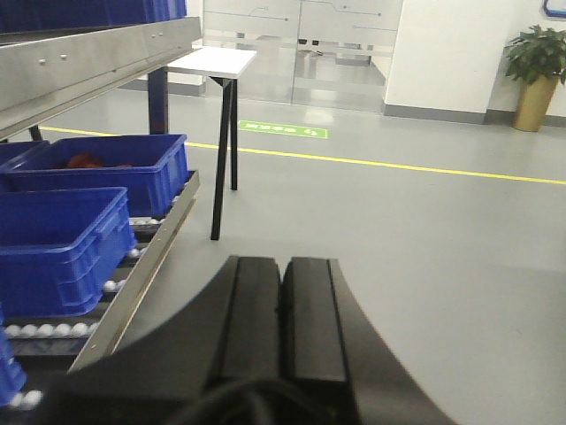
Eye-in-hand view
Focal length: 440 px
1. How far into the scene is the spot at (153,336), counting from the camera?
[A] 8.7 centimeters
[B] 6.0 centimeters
A
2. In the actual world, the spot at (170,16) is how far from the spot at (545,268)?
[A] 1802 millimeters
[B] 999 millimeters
A
